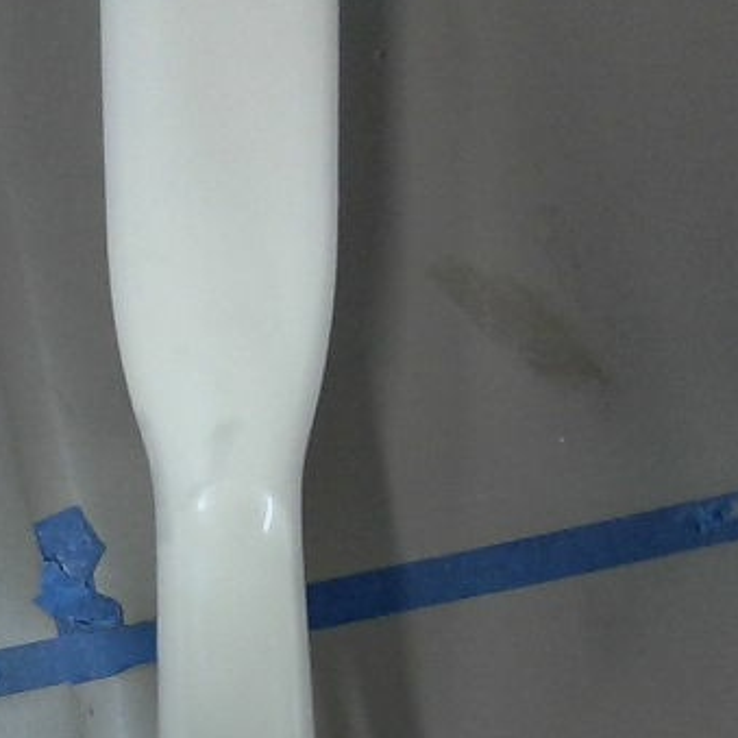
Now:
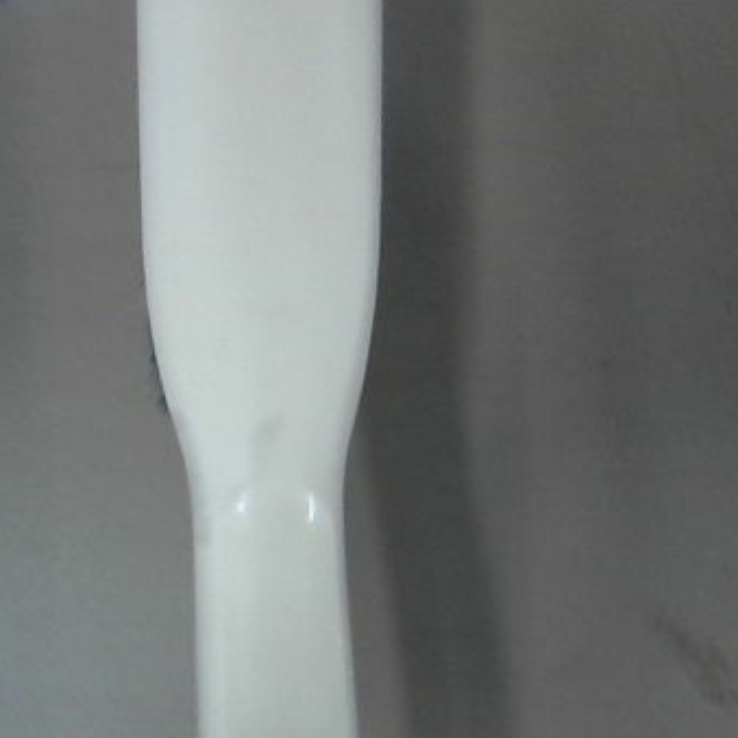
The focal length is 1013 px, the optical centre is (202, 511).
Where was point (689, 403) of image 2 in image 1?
out of view
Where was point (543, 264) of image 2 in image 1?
out of view
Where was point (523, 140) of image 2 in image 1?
out of view
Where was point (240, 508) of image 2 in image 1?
moved
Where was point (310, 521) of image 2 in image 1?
moved
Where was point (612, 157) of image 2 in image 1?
out of view
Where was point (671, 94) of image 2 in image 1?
out of view
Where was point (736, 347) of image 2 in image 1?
out of view
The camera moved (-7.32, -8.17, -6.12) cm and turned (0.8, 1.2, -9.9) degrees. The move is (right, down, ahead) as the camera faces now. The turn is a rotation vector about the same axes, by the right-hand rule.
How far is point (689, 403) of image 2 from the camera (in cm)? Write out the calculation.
In image 1: out of view, so can't triangulate
Depth by eye ~ 27.2 cm
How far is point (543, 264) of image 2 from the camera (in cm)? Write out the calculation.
In image 1: out of view, so can't triangulate
Depth by eye ~ 27.1 cm
